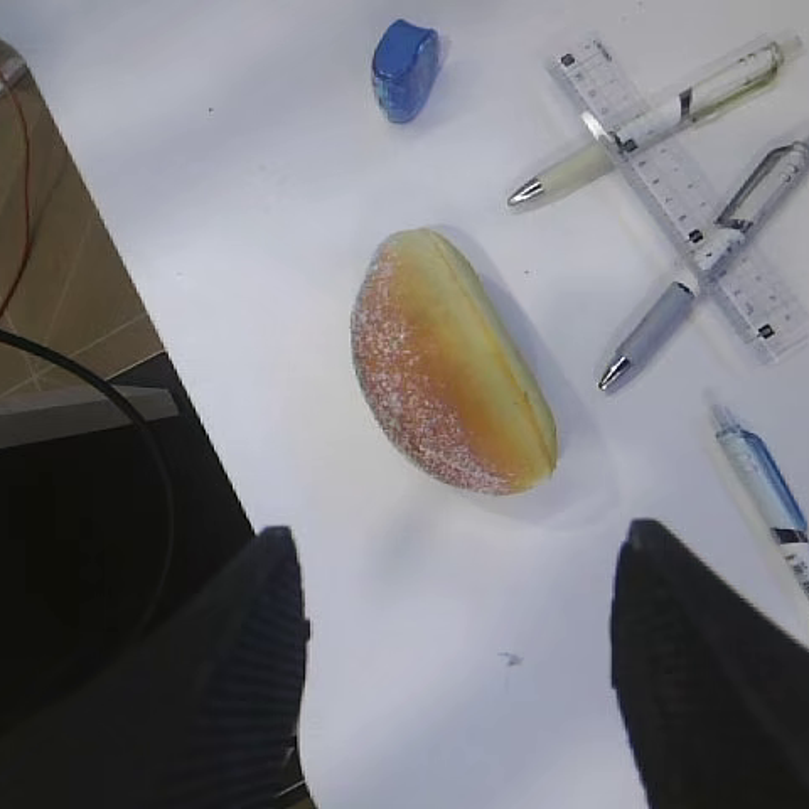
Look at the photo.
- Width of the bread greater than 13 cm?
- no
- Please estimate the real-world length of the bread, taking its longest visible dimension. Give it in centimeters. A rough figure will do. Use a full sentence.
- Measured along its longest side, the bread is about 11 cm.
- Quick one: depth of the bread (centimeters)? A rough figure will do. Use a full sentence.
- Relative to the camera, the bread sits at a depth of 30 cm.
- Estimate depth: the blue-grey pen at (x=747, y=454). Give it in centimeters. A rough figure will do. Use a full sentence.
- Measured from the camera, the blue-grey pen at (x=747, y=454) is 34 cm away.
